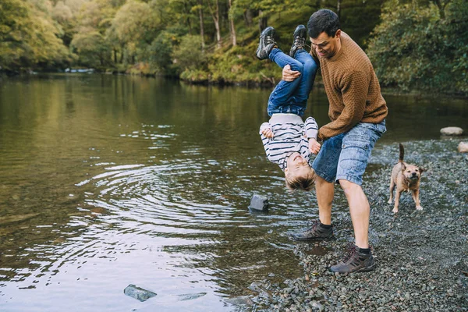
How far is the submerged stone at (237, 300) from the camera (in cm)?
475.0
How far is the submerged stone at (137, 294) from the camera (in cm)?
496.9
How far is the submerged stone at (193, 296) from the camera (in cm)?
493.8
